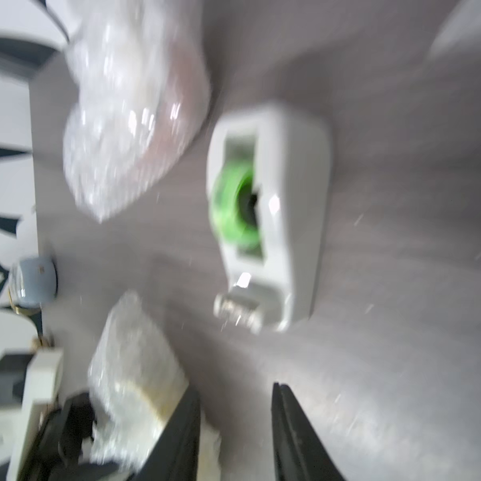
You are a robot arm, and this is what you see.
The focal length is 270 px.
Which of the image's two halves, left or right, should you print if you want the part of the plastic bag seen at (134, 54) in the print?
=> left
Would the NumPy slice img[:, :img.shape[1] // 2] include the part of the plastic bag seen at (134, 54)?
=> yes
